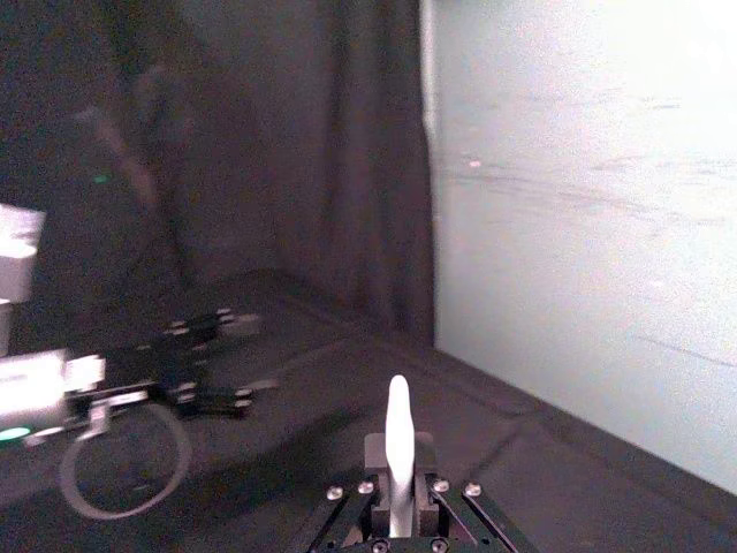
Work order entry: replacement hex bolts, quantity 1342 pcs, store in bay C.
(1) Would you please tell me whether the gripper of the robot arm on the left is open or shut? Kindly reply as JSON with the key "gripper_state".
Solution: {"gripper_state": "open"}
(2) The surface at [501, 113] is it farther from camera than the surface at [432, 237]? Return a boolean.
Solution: false
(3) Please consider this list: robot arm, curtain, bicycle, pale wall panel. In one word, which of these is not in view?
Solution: Bicycle
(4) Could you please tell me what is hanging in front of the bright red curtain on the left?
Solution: The curtain is dark, not bright red.
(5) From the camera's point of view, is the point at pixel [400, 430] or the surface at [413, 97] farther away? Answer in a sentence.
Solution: In this photo, of the surface at [413, 97] and the point at pixel [400, 430], the more distant one is the surface at [413, 97].
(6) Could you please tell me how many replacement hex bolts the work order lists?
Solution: 1342 pcs
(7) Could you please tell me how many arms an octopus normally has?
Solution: Eight arms
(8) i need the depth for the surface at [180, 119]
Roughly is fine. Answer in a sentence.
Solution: The surface at [180, 119] lies at roughly 74 cm from the camera.
